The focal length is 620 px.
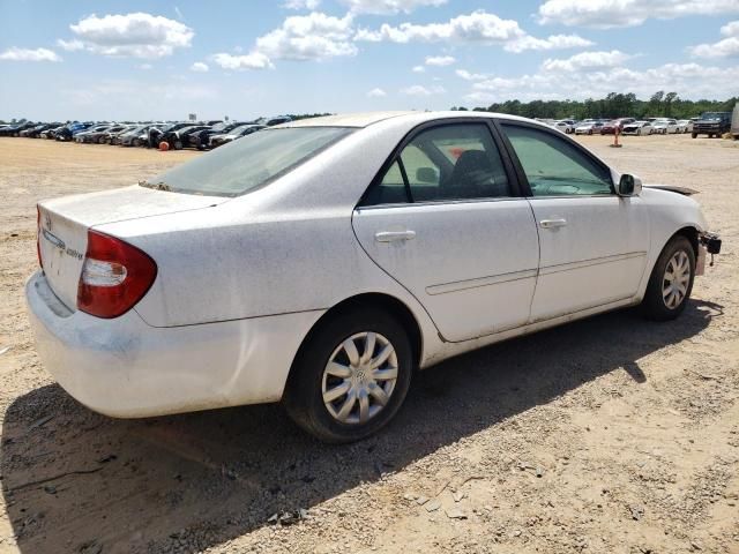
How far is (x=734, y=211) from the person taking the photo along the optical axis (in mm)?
10242

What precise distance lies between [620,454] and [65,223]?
283 centimetres

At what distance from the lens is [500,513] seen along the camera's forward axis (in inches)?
102

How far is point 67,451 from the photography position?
3051mm

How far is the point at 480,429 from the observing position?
3268 millimetres

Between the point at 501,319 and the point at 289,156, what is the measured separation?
150 cm

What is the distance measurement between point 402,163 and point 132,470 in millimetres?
1987

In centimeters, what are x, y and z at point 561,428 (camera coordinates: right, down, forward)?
(101, 80, 327)

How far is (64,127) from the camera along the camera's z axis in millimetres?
57688

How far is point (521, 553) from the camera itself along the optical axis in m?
2.36

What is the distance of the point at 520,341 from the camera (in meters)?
4.55

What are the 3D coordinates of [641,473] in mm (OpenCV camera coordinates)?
(1254, 908, 2859)

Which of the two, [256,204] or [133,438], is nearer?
[256,204]

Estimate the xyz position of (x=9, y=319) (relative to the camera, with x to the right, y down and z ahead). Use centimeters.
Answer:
(-285, 33, 491)

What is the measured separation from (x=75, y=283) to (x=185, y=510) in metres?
1.07

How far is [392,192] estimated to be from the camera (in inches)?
122

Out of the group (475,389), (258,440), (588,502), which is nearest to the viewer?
(588,502)

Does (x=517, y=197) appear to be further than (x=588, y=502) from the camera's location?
Yes

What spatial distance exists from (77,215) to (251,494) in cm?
146

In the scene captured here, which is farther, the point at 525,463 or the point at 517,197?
the point at 517,197

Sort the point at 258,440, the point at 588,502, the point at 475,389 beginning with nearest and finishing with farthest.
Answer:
1. the point at 588,502
2. the point at 258,440
3. the point at 475,389

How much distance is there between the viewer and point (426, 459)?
299 centimetres

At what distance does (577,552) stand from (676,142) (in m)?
42.9
